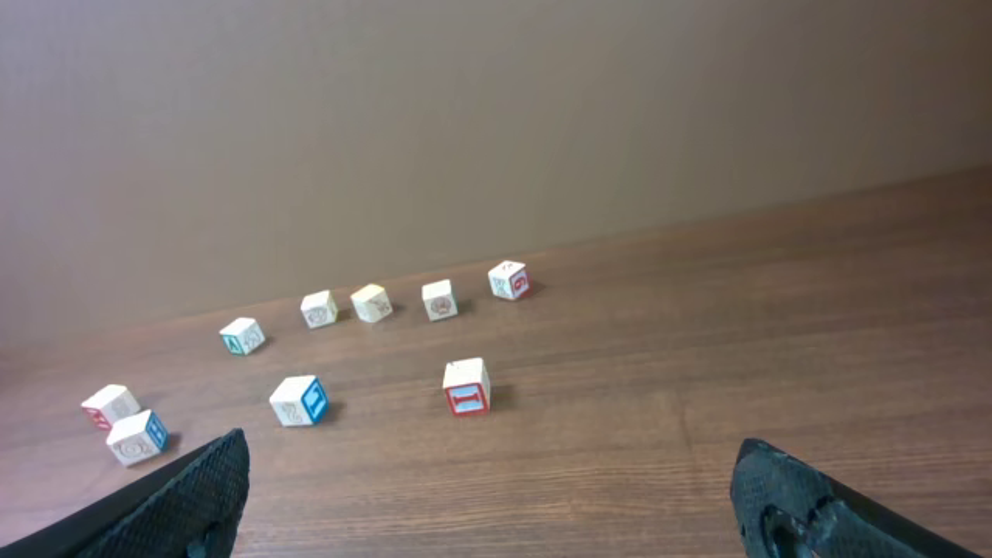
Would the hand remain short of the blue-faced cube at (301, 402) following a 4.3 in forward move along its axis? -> Yes
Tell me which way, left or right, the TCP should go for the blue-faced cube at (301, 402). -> Left
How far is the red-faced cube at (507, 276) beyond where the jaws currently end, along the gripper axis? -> 0.402 m
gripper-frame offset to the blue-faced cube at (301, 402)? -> 0.156 m left, 0.191 m down, 0.256 m forward
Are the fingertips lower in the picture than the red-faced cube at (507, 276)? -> Yes
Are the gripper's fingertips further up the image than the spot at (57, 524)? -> Yes
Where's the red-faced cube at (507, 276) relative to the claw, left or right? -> Right
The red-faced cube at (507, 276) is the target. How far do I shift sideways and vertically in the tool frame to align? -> 0.014 m right, 0.144 m down
